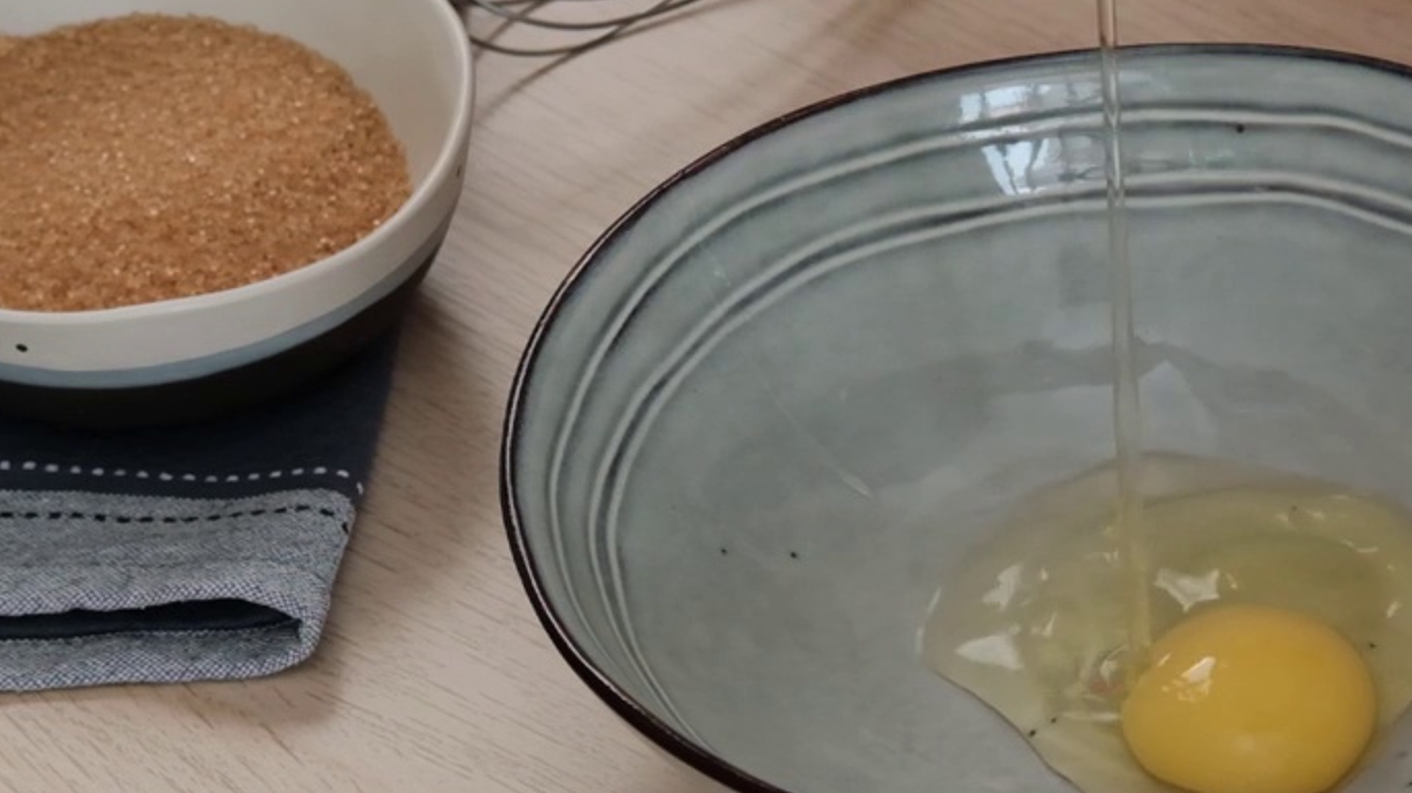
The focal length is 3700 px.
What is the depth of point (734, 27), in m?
0.796
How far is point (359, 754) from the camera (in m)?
0.626
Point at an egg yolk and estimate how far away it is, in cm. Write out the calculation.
Position in the image: (1252, 705)
Edge pixels: (1120, 709), (1371, 703)
Apparent span = sqrt((1371 - 1120)^2 + (709 - 703)^2) = 251 px
Physical span: about 4.1 cm
Distance = focal length * physical span / apparent span = 3700 * 4.1 / 251 = 60.4 cm
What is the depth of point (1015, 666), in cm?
63.0
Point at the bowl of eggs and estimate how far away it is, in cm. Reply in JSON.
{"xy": [1149, 501], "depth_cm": 66.1}
